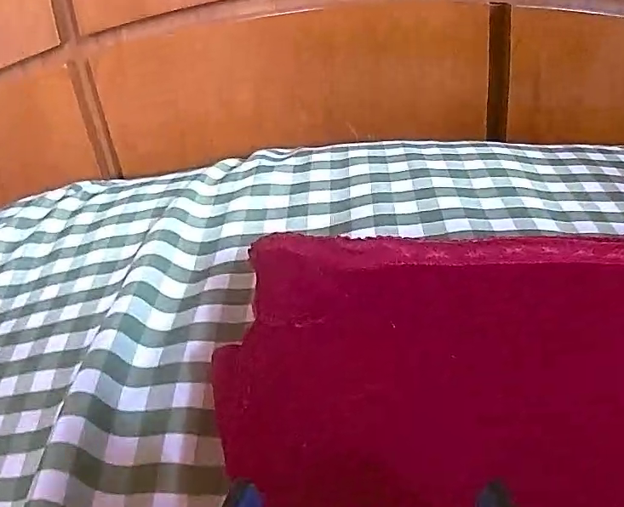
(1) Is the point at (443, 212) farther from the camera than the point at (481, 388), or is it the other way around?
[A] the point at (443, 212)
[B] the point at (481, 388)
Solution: [A] the point at (443, 212)
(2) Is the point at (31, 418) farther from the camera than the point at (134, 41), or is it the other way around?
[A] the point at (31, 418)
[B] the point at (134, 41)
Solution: [B] the point at (134, 41)
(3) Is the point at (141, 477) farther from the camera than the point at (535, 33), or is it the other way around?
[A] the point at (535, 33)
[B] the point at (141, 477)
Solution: [A] the point at (535, 33)
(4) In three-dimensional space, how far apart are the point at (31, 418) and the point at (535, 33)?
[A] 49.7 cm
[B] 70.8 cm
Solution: [A] 49.7 cm
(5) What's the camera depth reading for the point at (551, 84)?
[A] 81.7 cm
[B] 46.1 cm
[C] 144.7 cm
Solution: [B] 46.1 cm
